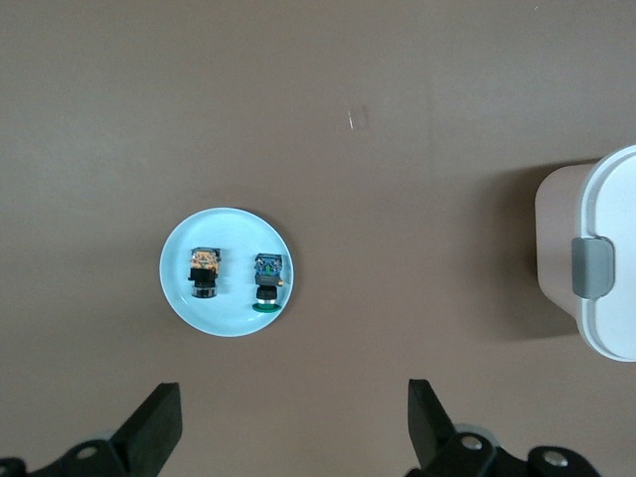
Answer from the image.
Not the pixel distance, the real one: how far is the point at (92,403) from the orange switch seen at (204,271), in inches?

Estimated: 11.5 in.

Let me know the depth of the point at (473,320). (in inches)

I'd say 22.2 in.

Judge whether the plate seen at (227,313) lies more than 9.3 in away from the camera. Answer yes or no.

yes

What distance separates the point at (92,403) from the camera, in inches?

I'd estimate 23.0 in.

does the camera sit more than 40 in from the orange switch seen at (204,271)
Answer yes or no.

no

